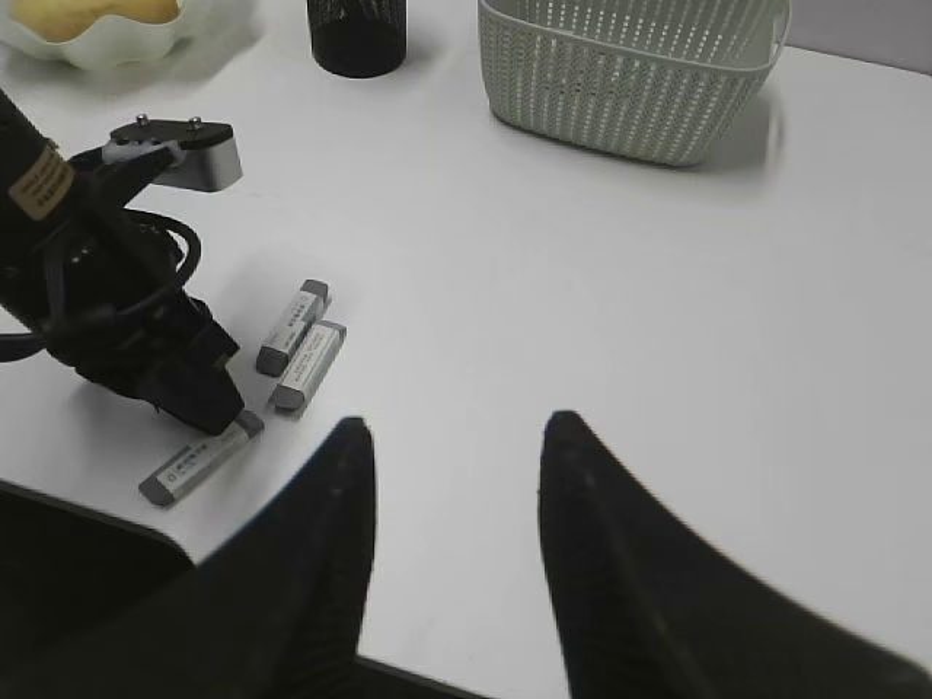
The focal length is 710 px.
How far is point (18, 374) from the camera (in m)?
0.370
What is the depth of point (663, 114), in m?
0.455
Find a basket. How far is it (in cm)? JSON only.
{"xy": [635, 79], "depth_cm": 44.0}
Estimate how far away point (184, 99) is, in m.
0.514
